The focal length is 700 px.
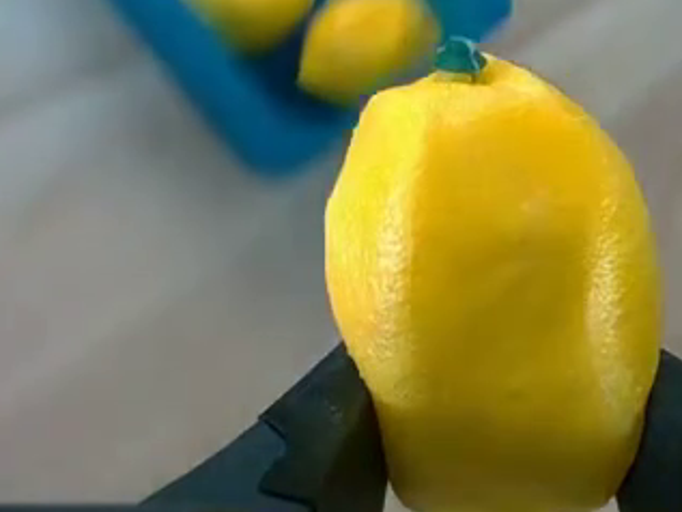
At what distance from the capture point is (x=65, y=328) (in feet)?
0.86

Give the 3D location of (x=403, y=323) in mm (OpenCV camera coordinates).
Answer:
(7, 8, 78)

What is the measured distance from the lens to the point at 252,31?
0.28 metres

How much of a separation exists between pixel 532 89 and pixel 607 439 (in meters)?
0.04

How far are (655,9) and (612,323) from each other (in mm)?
401

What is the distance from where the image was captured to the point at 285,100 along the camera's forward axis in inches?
12.23

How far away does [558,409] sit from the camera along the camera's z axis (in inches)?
3.01

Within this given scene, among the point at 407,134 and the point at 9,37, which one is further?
the point at 9,37

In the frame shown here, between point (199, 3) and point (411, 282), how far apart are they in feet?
0.75

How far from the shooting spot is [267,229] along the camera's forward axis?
0.29 meters

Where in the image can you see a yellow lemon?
(491, 285)

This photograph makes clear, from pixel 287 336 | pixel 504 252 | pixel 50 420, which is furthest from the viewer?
pixel 287 336

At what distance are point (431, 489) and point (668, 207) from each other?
328mm

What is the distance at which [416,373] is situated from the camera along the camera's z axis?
0.08 meters

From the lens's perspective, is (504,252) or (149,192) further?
(149,192)

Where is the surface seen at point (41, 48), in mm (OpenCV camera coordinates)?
(-117, -82, 291)

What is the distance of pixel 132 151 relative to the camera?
0.29m

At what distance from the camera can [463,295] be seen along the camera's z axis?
0.251ft
